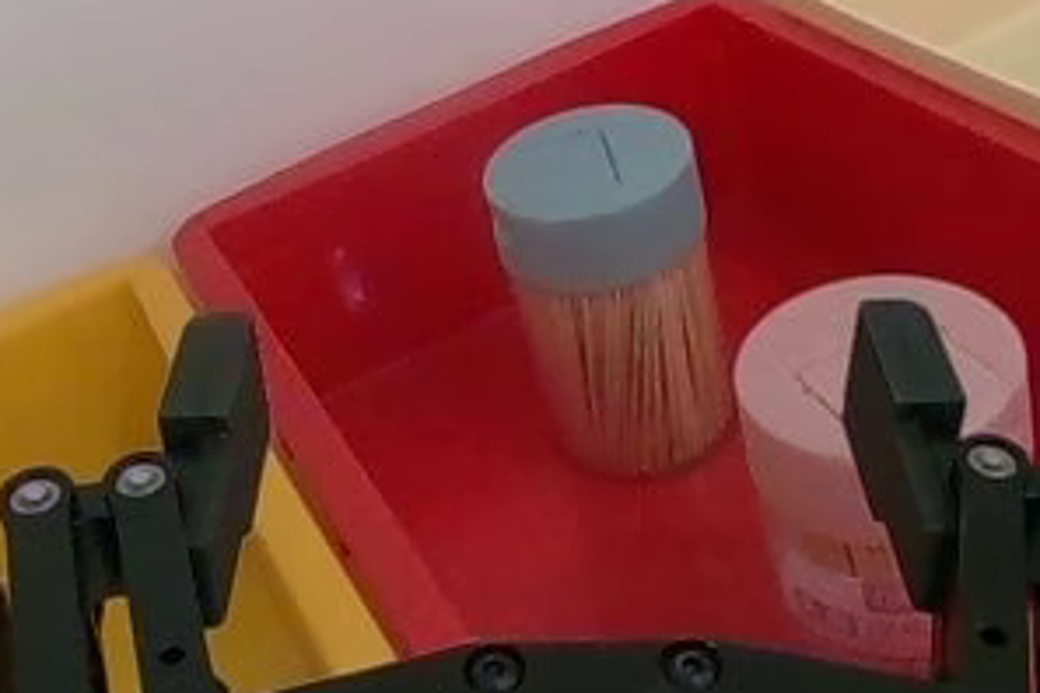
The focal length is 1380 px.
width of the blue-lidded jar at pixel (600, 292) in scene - 4.5 cm
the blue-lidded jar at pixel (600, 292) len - 9.4 cm
